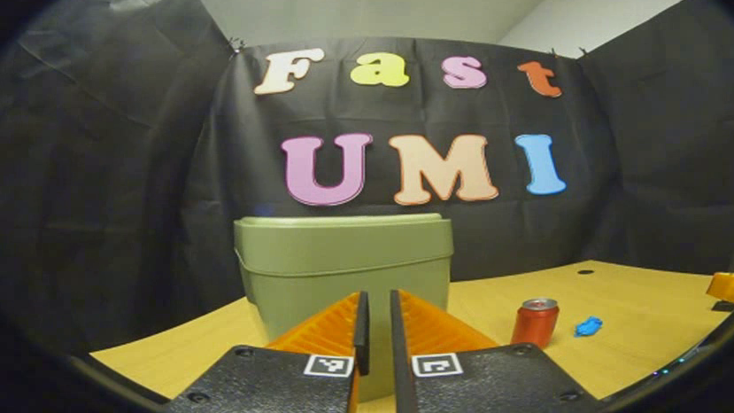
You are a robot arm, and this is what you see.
**Give me the range from the camera to the point at (410, 166).**
Around 35.4 inches.

**Determine whether the point at (199, 354) is positioned at a distance of less than 36 inches from the camera. Yes or no?**
Yes.

**the point at (303, 163) further than 80 inches from cam
Yes or no?**
No.

**The point at (399, 113) to the point at (440, 127), how far?**
Around 6.1 inches.

**In this photo, does the point at (386, 50) lie less than 21 inches from the point the shot was taken from? Yes or no?**
No.

**At what distance from the camera does the point at (440, 127) appear?**
Around 35.8 inches.

